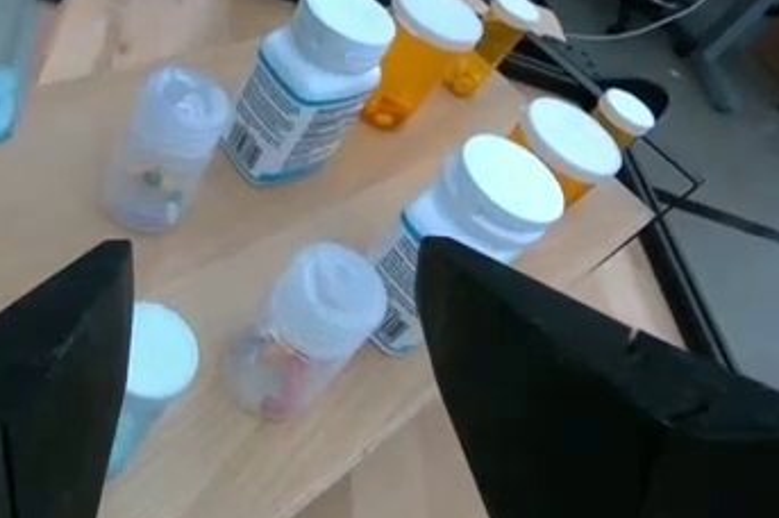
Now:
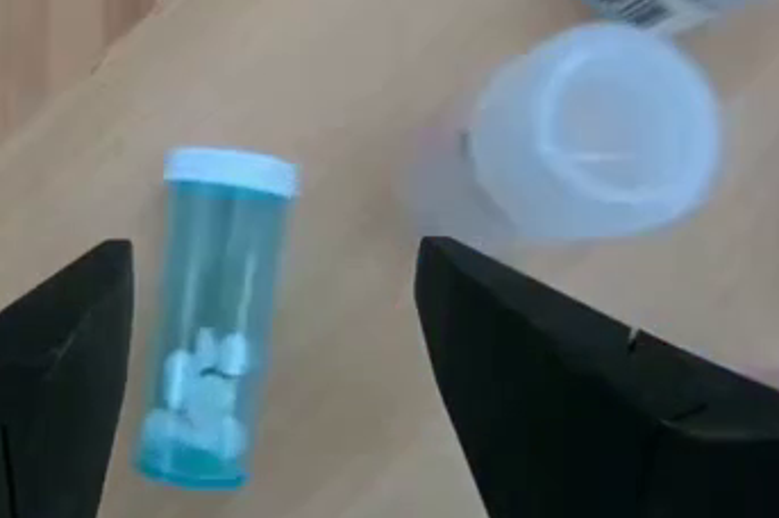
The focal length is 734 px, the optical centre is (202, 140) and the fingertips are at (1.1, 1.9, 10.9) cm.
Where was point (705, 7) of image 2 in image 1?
[274, 147]
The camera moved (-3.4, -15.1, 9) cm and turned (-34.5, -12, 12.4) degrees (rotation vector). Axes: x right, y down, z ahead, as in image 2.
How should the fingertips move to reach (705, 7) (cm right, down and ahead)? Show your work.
Match in image 1: (274, 147)
Lens distortion: small
Without the rotation = (274, 147) rotated by (34.5, 12, -12.4) degrees = (415, -408)
Disparity in y = -408 - 7 = -415 px
Pixels from centre = -408 - 140 = -548 px
Depth = (focal length * move down - pixels from centre * move ahead) / disparity = (734 * (-15.1) - (-548) * 9) / (-415) = (-11083.4 - (-4932)) / (-415) = -6151.4 / (-415) = 14.8 cm
Right of the camera = (x - centre x) * depth / focal length = (705 - 202) * 14.8 / 734 = 10.1 cm
Down from the camera = (y - centre y) * depth / focal length = (7 - 140) * 14.8 / 734 = -2.7 cm
From the fingertips = (right, down, depth) - fingertips = (10.1, -2.7, 14.8) - (1.1, 1.9, 10.9) = (9.0, -4.6, 3.9) cm
Between the fingers? no
